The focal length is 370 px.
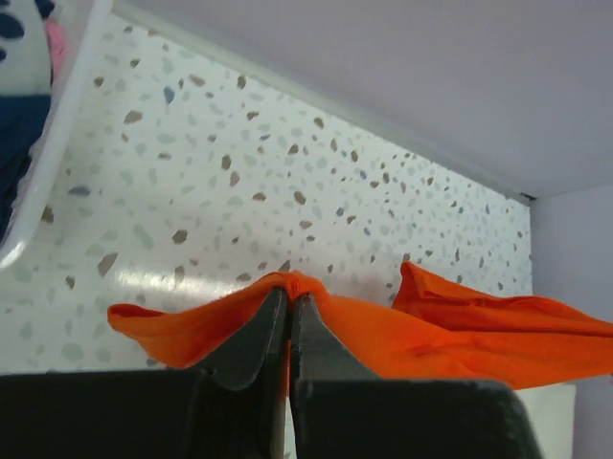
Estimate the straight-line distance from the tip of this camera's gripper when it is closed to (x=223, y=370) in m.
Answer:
0.08

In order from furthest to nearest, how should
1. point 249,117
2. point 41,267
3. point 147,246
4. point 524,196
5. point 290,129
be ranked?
point 524,196
point 290,129
point 249,117
point 147,246
point 41,267

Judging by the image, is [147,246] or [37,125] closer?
[37,125]

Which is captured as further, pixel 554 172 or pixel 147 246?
pixel 554 172

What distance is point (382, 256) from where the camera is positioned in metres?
0.59

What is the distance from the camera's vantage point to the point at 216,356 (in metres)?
0.08

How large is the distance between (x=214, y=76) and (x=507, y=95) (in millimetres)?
405

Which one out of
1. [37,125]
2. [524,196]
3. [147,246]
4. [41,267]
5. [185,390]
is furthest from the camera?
[524,196]

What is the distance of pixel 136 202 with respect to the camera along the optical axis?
0.41m

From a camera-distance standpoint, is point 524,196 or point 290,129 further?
point 524,196

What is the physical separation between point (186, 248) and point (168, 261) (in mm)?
25

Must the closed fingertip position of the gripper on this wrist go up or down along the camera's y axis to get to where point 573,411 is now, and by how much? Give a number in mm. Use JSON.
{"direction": "down", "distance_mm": 326}

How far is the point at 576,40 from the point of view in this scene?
0.42 meters

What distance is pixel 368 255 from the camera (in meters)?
0.58

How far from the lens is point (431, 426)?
0.101 ft

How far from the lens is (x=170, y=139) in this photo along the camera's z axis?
43.8 centimetres

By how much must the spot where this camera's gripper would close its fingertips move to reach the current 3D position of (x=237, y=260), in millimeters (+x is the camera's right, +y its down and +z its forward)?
(-85, 10, 312)

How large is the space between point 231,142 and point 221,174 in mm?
47

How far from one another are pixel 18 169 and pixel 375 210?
452 millimetres

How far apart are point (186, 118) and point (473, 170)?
56.9 cm

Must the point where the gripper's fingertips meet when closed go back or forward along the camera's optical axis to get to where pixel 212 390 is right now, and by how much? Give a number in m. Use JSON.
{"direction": "back", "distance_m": 0.110}

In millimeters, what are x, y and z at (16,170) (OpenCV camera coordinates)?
(-251, -53, 313)

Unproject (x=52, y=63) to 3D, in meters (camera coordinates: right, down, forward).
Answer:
(-0.243, -0.158, 0.344)

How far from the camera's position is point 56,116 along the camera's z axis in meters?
0.29

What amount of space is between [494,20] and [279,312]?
17.31 inches

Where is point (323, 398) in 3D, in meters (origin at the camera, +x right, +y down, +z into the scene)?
(0.001, 0.014, 0.032)

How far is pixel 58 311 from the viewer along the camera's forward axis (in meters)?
0.35
